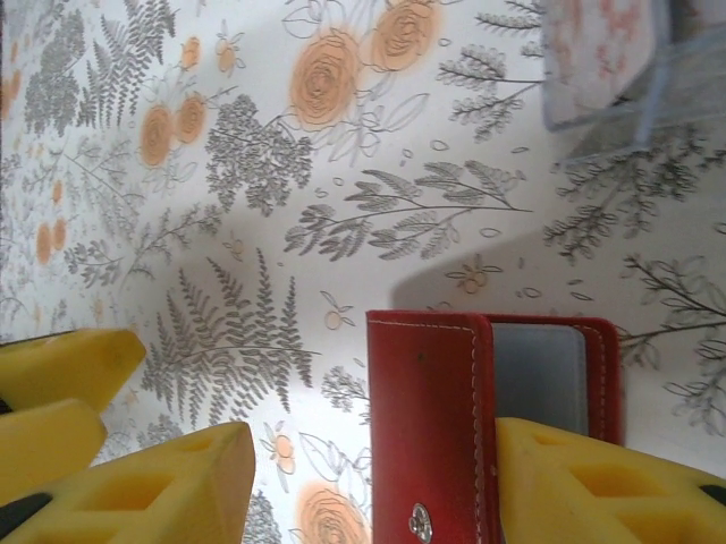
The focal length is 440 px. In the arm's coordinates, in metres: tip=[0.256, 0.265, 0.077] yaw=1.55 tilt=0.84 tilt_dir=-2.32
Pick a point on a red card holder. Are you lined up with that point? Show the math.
Red card holder: pixel (429, 357)
Spot straight below the gripper: (424, 420)
Gap right in the image ~ 0.002 m
Gap up in the image ~ 0.015 m
Image right, in the arm's axes = (cos(yaw), sin(yaw)) = (cos(1.55), sin(1.55)) = (0.021, 1.000)
Image up, in the arm's axes = (-sin(yaw), cos(yaw)) = (-1.000, 0.021)
Move = gap right * image right + gap up * image up = 0.002 * (0.021, 1.000) + 0.015 * (-1.000, 0.021) = (-0.015, 0.002) m
Goal = tip + move = (0.256, 0.265) + (-0.015, 0.002) = (0.241, 0.267) m
Distance to move = sqrt((-0.015)**2 + 0.002**2) = 0.015 m
Lined up (within 0.02 m)? 0.015 < 0.02, so yes
